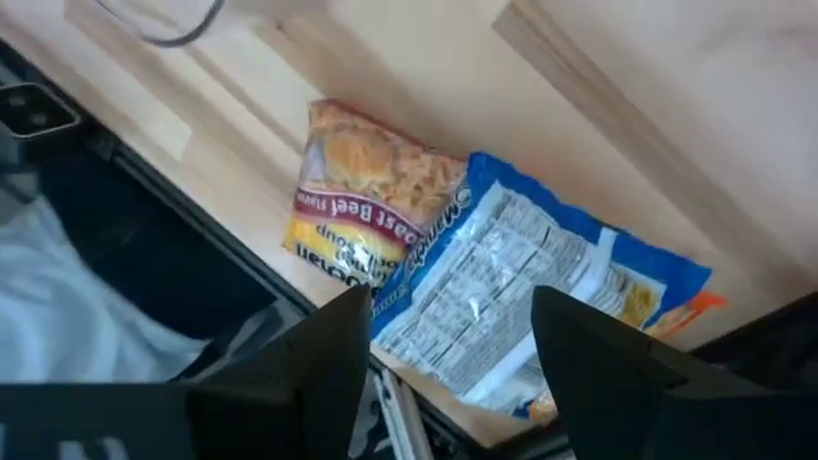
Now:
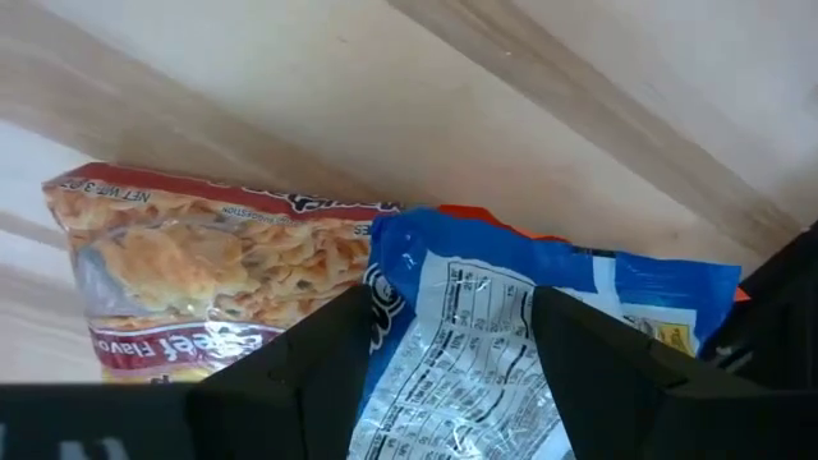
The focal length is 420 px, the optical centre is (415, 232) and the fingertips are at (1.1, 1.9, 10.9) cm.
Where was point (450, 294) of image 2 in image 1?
[501, 204]
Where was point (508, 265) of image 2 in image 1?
[542, 207]
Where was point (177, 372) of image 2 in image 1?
[331, 224]
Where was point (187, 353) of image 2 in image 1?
[342, 213]
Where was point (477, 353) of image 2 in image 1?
[505, 243]
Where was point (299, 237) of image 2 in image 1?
[424, 160]
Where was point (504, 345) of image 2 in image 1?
[524, 247]
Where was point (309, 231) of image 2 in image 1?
[431, 159]
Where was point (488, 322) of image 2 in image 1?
[518, 227]
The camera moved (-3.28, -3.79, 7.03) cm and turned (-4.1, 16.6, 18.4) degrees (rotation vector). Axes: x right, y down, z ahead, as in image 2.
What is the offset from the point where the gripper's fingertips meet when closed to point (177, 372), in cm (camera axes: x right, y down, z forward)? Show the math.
Match in image 1: (331, 224)
Lens distortion: small
With the camera's turn undone = (331, 224) rotated by (4.1, -16.6, -18.4) degrees = (191, 243)
Disparity in y = 243 − 372 = -129 px
Pixels from centre = 243 − 232 = 11 px
Depth = (focal length × move down − pixels from centre × move ahead) / disparity = (420 × (-3.79) − 11 × 7.03) / (-129) = (-1591.8 − 77.33) / (-129) = -1669.13 / (-129) = 12.9 cm
Right of the camera = (x − centre x) × depth / focal length = (177 − 415) × 12.9 / 420 = -7.3 cm
Down from the camera = (y − centre y) × depth / focal length = (372 − 232) × 12.9 / 420 = 4.3 cm
From the fingertips = (right, down, depth) − fingertips = (-7.3, 4.3, 12.9) − (1.1, 1.9, 10.9) = (-8.4, 2.4, 2.0) cm
Would the fingertips close on that exact spot? no
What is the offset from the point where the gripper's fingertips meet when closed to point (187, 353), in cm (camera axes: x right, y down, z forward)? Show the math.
Match in image 1: (342, 213)
Lens distortion: small
With the camera's turn undone = (342, 213) rotated by (4.1, -16.6, -18.4) degrees = (200, 227)
Disparity in y = 227 − 353 = -126 px
Pixels from centre = 227 − 232 = -5 px
Depth = (focal length × move down − pixels from centre × move ahead) / disparity = (420 × (-3.79) − (-5) × 7.03) / (-126) = (-1591.8 − (-35.15)) / (-126) = -1556.65 / (-126) = 12.4 cm
Right of the camera = (x − centre x) × depth / focal length = (187 − 415) × 12.4 / 420 = -6.7 cm
Down from the camera = (y − centre y) × depth / focal length = (353 − 232) × 12.4 / 420 = 3.6 cm
From the fingertips = (right, down, depth) − fingertips = (-6.7, 3.6, 12.4) − (1.1, 1.9, 10.9) = (-7.8, 1.7, 1.5) cm
Would the fingertips close on that exact spot? no
